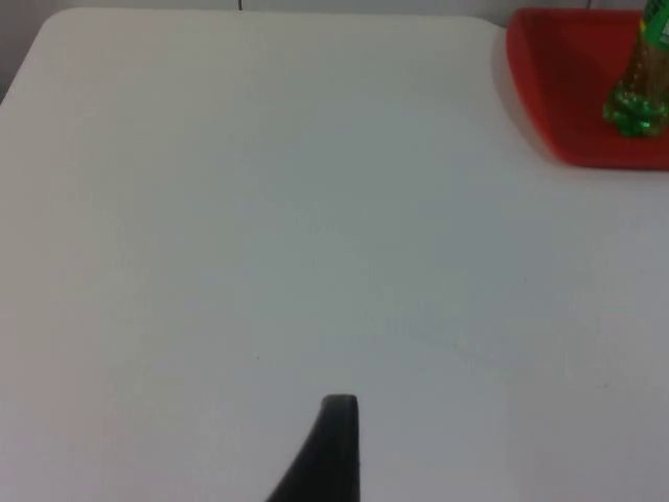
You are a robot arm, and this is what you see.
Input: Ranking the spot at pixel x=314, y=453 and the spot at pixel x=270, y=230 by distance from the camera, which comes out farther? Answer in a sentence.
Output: The spot at pixel x=270, y=230 is the more distant one.
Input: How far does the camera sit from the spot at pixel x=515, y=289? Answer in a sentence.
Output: It's 49.7 centimeters away.
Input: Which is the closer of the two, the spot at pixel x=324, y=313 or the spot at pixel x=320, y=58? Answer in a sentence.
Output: The spot at pixel x=324, y=313 is closest.
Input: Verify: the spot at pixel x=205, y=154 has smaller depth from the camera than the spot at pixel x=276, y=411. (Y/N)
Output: N
